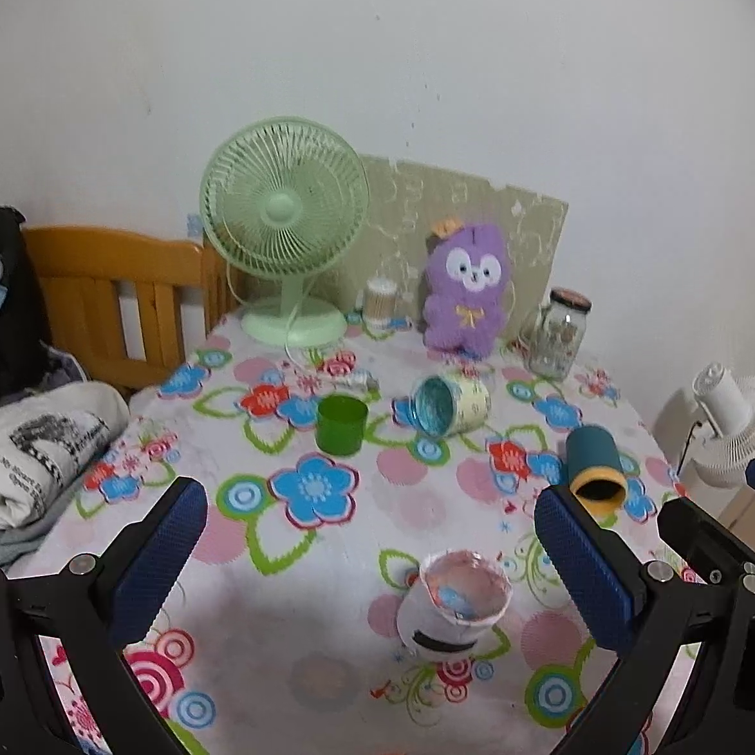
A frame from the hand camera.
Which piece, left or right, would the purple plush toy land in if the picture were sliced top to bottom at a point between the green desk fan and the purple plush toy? right
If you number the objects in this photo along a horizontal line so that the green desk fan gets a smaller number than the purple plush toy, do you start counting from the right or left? left
